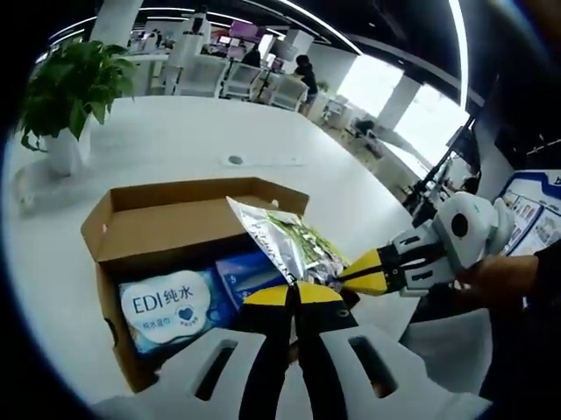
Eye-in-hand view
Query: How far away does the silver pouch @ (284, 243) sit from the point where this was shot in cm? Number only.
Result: 14.5
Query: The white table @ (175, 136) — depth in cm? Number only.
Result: 45.4
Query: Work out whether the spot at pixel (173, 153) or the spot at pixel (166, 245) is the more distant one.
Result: spot at pixel (173, 153)
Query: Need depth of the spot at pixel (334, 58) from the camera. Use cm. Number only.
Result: 479.0
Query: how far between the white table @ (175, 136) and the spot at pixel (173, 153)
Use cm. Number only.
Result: 9.8
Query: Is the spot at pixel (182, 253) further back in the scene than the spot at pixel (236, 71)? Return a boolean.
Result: False
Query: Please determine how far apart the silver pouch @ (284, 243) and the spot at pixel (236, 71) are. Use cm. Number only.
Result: 269.4
